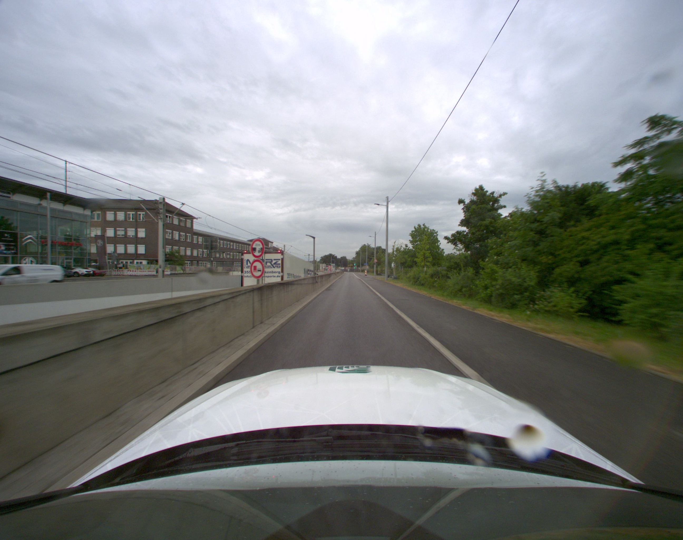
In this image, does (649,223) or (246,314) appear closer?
(246,314)

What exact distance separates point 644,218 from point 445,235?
1420 cm

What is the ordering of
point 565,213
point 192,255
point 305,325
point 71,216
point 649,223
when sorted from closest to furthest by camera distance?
point 305,325
point 649,223
point 565,213
point 71,216
point 192,255

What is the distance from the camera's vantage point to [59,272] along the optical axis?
773 inches

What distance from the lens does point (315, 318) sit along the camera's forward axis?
26.2 feet

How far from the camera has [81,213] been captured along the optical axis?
4150 cm

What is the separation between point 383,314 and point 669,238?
322 inches

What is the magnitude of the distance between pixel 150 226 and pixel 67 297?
6145cm

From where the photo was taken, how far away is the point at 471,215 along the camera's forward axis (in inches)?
781

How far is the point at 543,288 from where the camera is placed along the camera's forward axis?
410 inches

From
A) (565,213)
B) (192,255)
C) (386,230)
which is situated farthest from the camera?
(192,255)

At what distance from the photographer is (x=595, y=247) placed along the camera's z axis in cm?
811

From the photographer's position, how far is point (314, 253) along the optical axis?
17.9 meters

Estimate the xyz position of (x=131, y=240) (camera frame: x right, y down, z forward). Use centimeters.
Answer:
(-5061, -651, 6030)

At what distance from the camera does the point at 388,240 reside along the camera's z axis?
3377cm

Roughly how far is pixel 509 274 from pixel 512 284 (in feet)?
2.83

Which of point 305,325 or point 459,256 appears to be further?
point 459,256

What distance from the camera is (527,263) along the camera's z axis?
413 inches

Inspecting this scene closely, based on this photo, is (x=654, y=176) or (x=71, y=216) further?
(x=71, y=216)

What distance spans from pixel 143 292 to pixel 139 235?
59.7 meters

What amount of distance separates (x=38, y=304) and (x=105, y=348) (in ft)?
38.5

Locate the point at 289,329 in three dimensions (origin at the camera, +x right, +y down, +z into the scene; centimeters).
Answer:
(-144, 153, 653)

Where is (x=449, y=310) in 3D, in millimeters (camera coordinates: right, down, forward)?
(3553, 1422, 8826)
